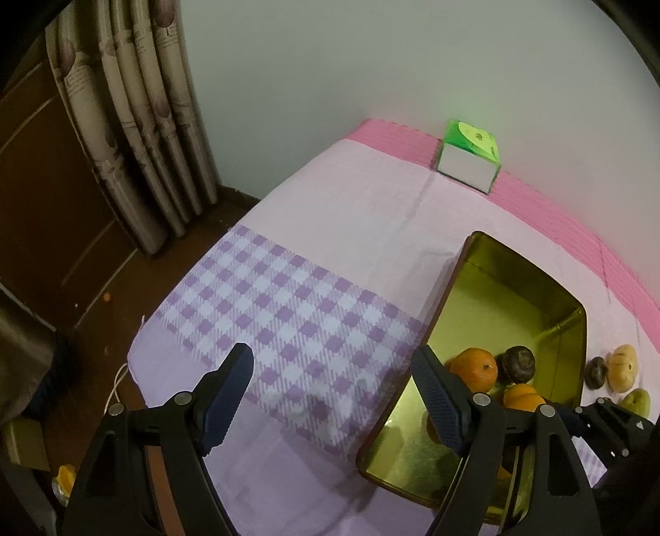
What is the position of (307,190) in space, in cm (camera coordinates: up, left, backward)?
(11.4, 3.0, -30.9)

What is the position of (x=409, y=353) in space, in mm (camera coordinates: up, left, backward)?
(-63, -67, -203)

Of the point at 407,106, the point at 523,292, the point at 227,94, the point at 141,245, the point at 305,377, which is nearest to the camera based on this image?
the point at 305,377

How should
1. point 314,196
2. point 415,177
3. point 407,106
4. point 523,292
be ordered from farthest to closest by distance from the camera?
point 407,106 > point 415,177 > point 314,196 > point 523,292

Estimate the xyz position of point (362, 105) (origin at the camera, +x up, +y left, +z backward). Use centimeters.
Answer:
(37.3, -6.7, -44.8)

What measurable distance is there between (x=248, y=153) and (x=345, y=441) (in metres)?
0.856

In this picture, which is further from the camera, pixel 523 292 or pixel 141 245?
pixel 141 245

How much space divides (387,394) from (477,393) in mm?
124

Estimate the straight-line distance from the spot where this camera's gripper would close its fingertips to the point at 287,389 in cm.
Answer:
8.3

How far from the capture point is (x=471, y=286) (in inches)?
9.43

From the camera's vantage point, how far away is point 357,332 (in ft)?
0.694

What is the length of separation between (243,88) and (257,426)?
77.3cm

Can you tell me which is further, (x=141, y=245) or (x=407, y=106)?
(x=141, y=245)

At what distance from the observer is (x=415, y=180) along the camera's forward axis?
0.333 m

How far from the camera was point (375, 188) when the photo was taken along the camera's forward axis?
1.038ft

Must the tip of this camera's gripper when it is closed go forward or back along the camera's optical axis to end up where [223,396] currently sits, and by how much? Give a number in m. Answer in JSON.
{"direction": "back", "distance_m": 0.054}

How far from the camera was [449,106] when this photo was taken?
13.94 inches

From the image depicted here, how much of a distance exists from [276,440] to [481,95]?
56.3cm

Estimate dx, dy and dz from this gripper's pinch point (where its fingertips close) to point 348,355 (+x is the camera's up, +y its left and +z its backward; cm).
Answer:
(-2.7, -1.5, -7.1)

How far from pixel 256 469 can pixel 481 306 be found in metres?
0.254

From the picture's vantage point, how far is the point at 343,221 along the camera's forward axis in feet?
0.922

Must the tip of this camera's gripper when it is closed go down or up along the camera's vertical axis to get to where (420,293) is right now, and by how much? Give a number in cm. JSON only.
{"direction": "up", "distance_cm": 2.2}

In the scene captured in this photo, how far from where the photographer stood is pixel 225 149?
2.586ft

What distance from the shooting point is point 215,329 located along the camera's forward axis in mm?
209

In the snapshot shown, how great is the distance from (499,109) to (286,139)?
54.4cm

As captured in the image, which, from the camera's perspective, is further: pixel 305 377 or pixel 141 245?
pixel 141 245

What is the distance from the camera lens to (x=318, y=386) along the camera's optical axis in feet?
0.616
